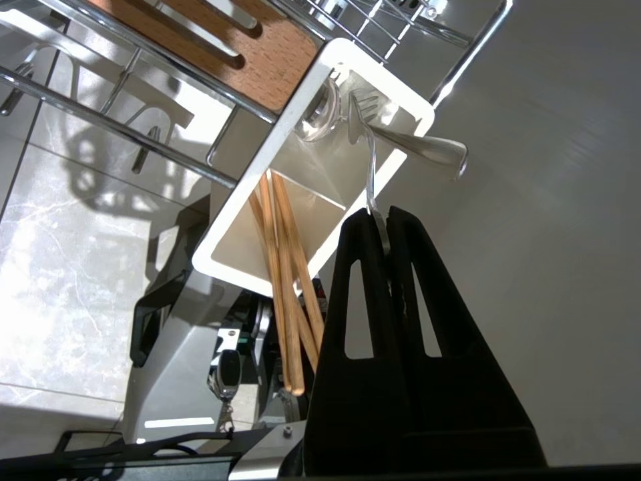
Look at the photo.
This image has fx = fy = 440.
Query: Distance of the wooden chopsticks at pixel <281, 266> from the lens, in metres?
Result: 0.288 metres
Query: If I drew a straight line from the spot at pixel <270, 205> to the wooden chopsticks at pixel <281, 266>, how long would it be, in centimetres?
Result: 5.0 centimetres
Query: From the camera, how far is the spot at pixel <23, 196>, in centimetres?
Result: 83.8 centimetres
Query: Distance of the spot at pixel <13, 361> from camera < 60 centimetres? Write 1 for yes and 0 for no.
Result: 0
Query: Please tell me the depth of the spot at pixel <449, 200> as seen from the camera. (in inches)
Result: 11.9 inches
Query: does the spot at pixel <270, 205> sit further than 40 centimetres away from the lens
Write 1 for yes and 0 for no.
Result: 0
